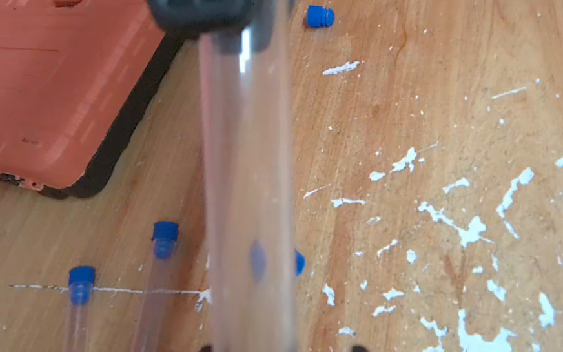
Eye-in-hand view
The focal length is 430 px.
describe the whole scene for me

A wooden surface with lots of pale chipped patches fills the view. Clear tubes with blue caps lie at the lower left, a reddish-orange and black case sits at the upper left, and a small blue cap is near the top. A clear tube close to the camera is out of focus and blocks part of the middle.

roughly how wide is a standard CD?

A standard CD is about 12 cm across.

please estimate depth for the orange case at (28, 84)
Use centimetres. Roughly is fine. Return JSON.

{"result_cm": 36}

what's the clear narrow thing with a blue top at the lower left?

a capped plastic tube

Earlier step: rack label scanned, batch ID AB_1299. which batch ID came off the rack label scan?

The batch ID was AB_1299.

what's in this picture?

A blurry clear tube up close in front of a worn wooden surface, with blue-capped tubes and part of a reddish-orange case behind it.

